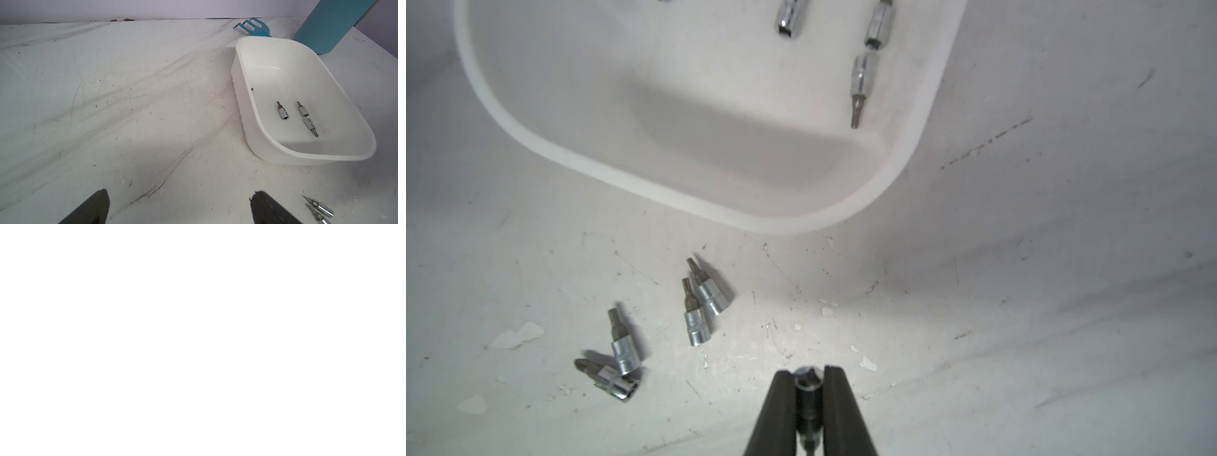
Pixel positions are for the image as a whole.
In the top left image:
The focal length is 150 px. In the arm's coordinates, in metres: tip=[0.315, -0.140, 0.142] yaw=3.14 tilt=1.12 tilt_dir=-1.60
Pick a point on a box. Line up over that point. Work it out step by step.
Box: pixel (295, 158)
Where the gripper would land: (175, 218)
Offset right in the picture ~ 0.149 m
Offset up in the picture ~ 0.055 m
Picture right, in the arm's axes = (cos(yaw), sin(yaw)) = (cos(3.14), sin(3.14)) = (-1.000, 0.002)
Picture up, in the arm's axes = (-sin(yaw), cos(yaw)) = (-0.002, -1.000)
Move = offset right * picture right + offset up * picture up = 0.149 * (-1.000, 0.002) + 0.055 * (-0.002, -1.000) = (-0.149, -0.055) m
Goal = tip + move = (0.315, -0.140) + (-0.149, -0.055) = (0.166, -0.195) m
Distance to move = sqrt((-0.149)**2 + (-0.055)**2) = 0.159 m
Already lined up (within 0.02 m)? 0.159 >= 0.02, so no
